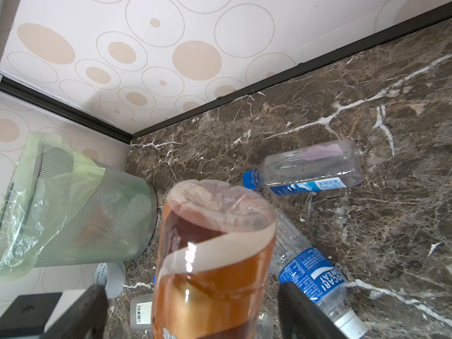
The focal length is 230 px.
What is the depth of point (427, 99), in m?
0.280
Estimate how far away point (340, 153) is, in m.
0.281
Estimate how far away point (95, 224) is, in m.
0.464
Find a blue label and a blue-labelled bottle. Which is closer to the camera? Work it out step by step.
Blue label: at (311, 272), depth ≈ 26.4 cm
Blue-labelled bottle: at (319, 168), depth ≈ 29.4 cm
Depths: 26.4 < 29.4
Closer: blue label
